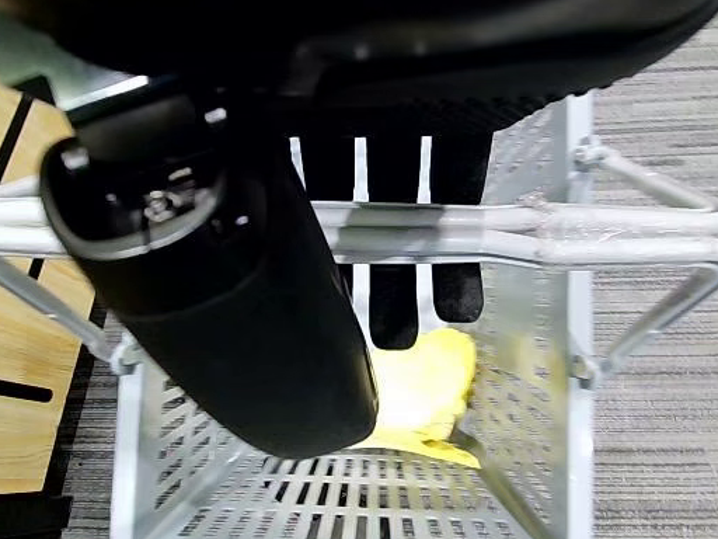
**What depth would a depth sensor at the camera report for point [222, 416] (cm)?**
Maybe 8.4 centimeters.

**Along the viewing direction, how far away is point [121, 476] (cm)?**
It's 24.9 centimeters away.

**From the camera's viewpoint, is point [376, 500] closer in than point [700, 90]? Write 1 for yes and 0 for no.**
1

**which is nearer, point [23, 462] or point [473, 367]**
Closer: point [473, 367]

**What's the depth to point [340, 214] (cm)?**
That's 11.0 centimeters.

**Checking: how far is point [340, 214] from point [23, 462] (cm)?**
About 61.6 centimeters, straight-line.

